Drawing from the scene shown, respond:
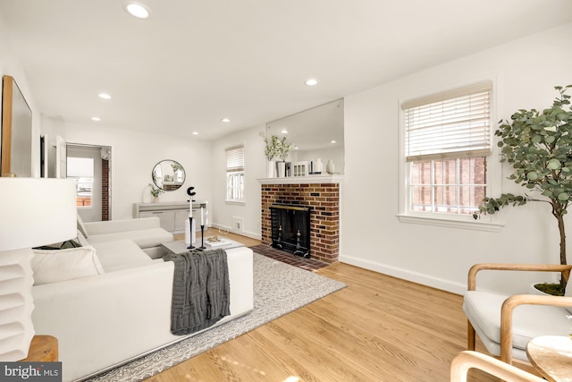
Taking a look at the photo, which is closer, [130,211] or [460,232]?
[460,232]

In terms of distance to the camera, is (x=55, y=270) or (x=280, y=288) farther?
(x=280, y=288)

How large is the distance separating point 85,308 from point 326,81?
3.08 m

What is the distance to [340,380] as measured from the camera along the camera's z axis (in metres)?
1.51

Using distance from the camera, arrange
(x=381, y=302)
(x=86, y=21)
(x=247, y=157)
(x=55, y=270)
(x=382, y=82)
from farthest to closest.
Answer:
(x=247, y=157)
(x=382, y=82)
(x=381, y=302)
(x=86, y=21)
(x=55, y=270)

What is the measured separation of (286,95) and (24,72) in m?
2.98

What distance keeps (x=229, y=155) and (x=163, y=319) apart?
4938 mm

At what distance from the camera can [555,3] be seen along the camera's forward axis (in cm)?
183

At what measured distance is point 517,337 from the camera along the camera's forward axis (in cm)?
125

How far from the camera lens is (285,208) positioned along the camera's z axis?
14.5 feet

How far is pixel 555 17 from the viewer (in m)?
1.99

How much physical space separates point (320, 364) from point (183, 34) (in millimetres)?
2711

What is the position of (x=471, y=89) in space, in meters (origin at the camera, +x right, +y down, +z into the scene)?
(1.83, -1.00, 2.52)

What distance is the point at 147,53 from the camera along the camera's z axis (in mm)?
2453

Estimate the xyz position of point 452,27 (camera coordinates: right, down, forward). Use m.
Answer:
(1.35, -1.32, 2.07)

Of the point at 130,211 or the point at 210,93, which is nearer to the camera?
the point at 210,93

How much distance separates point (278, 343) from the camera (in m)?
1.87

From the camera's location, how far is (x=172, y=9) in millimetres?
1842

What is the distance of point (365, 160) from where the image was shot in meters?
3.43

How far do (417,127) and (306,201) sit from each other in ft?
6.25

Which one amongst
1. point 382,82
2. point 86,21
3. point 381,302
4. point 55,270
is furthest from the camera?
point 382,82

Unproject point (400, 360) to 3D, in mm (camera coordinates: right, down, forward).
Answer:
(754, 1114, 1680)

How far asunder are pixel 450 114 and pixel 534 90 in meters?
0.65
